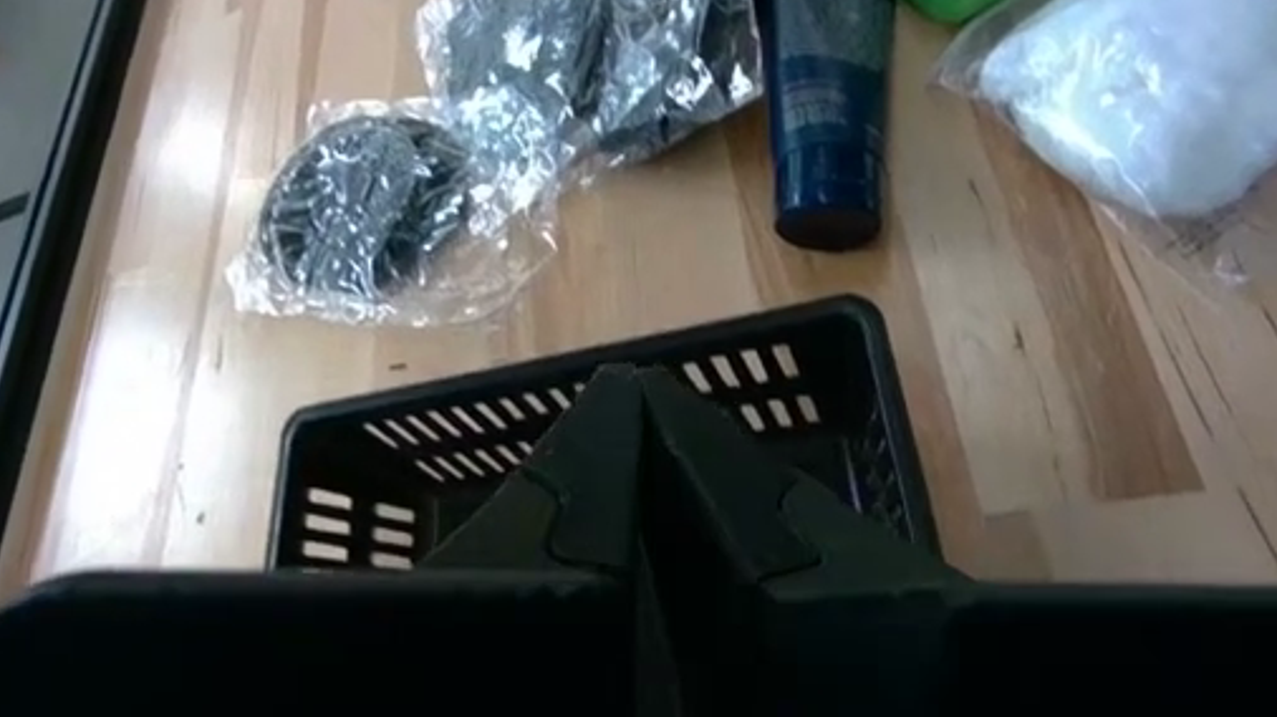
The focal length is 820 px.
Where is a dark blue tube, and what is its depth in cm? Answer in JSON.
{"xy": [834, 3], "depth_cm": 24.2}
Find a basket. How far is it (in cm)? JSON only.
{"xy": [400, 458], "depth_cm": 23.6}
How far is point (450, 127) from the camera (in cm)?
30.9
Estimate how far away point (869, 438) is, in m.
0.176
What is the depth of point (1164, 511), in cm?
17.3
